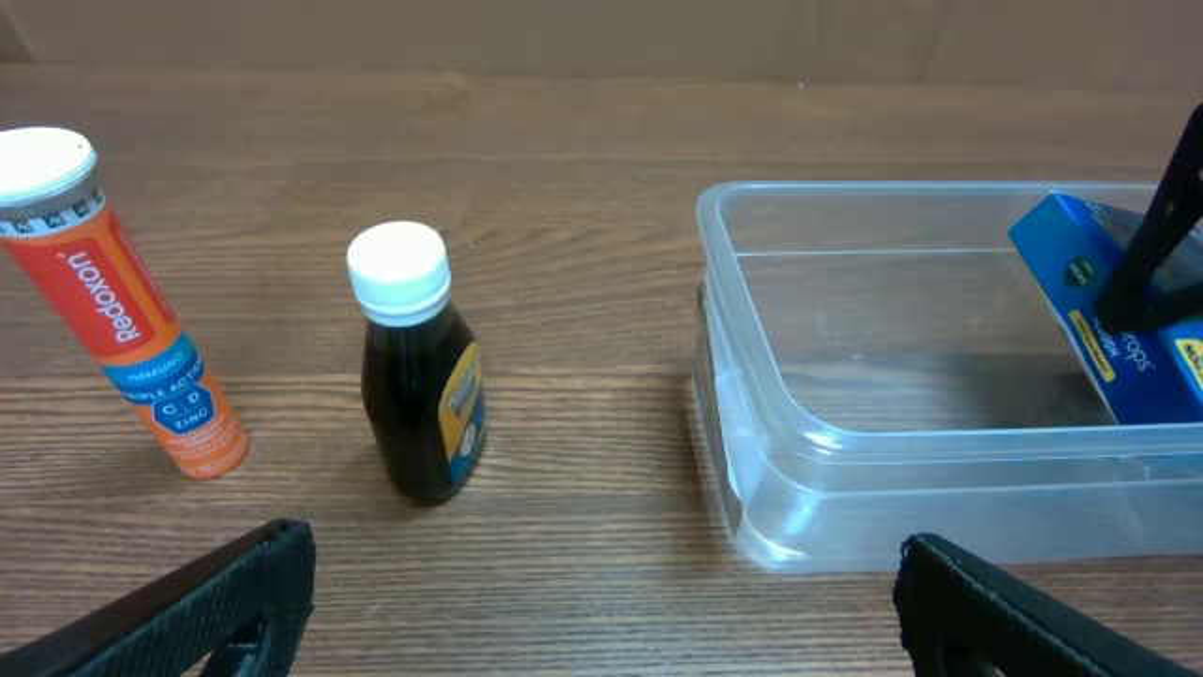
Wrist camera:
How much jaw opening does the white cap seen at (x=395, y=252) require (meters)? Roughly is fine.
Looks like 0.03 meters.
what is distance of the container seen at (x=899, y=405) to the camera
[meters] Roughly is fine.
Around 0.30 meters.
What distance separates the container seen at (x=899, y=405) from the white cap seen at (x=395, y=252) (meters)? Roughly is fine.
0.24 meters
